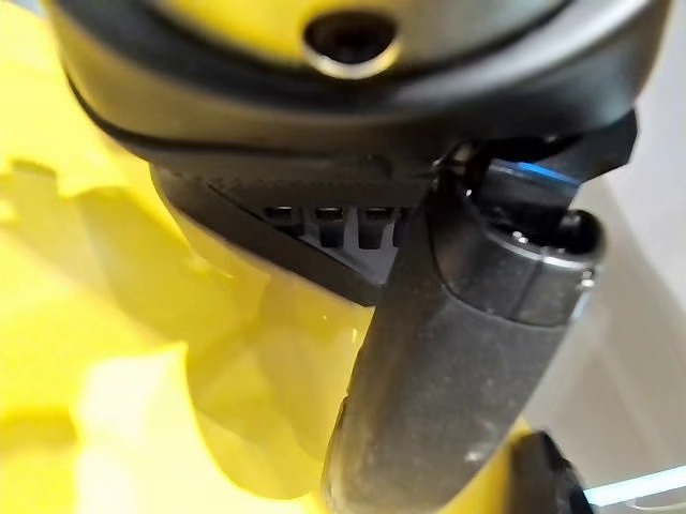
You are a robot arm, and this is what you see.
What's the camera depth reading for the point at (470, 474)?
3.0 inches

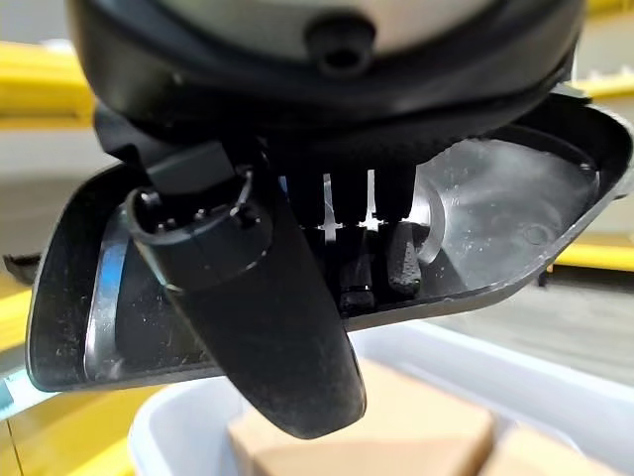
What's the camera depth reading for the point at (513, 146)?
6.6 inches

